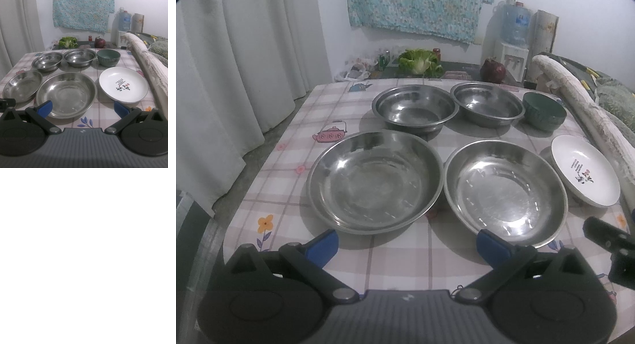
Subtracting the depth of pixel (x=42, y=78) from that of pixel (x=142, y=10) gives 954 mm.
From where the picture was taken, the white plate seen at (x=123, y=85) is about 338 mm away.
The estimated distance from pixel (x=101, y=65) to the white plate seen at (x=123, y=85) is 168 mm.
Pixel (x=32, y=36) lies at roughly 1530 mm from the camera.
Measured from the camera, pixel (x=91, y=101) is 274 mm away.
